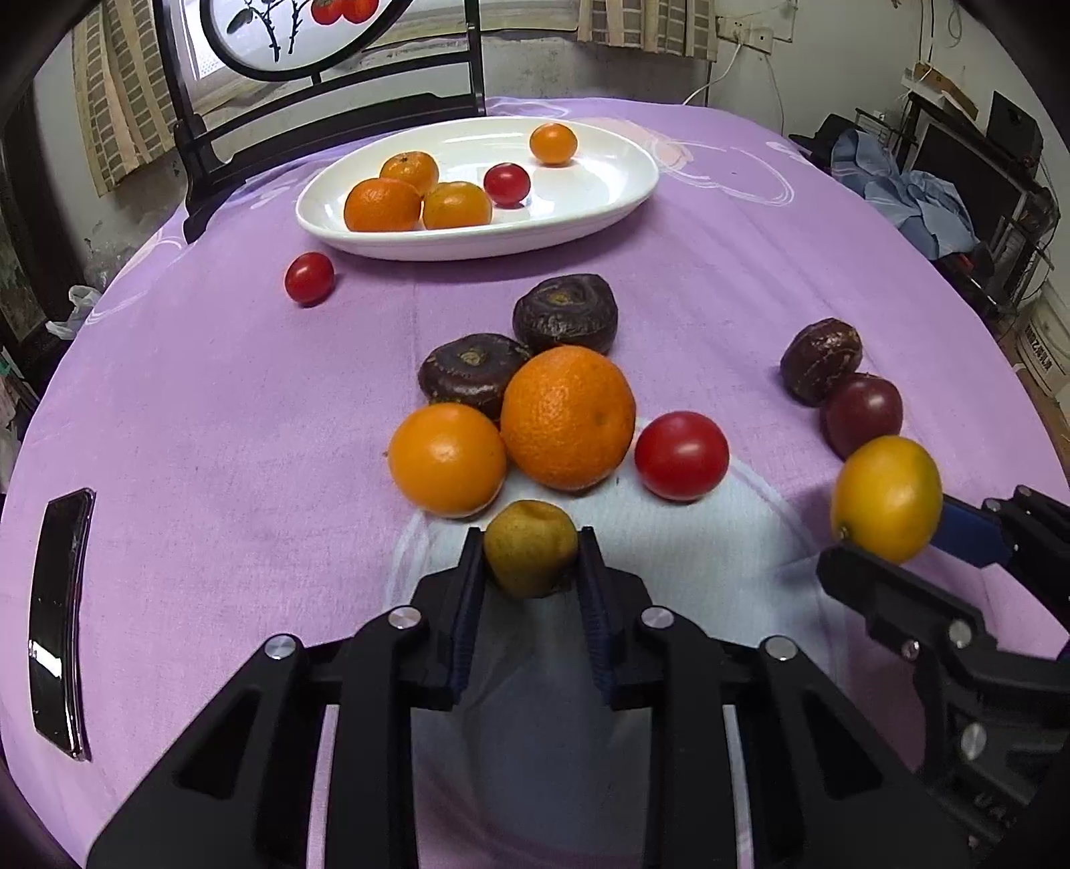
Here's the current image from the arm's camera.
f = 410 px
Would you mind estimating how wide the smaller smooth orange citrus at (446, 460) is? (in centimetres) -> Roughly 3.6 centimetres.
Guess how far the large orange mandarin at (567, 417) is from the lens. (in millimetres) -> Roughly 114 millimetres.
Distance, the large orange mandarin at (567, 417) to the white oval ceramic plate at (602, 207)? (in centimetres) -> Roughly 13.3 centimetres.
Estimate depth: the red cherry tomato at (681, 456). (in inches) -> Roughly 4.7 inches.
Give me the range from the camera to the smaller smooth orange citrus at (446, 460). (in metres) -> Roughly 0.114 metres.
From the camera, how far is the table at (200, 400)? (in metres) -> Roughly 0.165 metres.
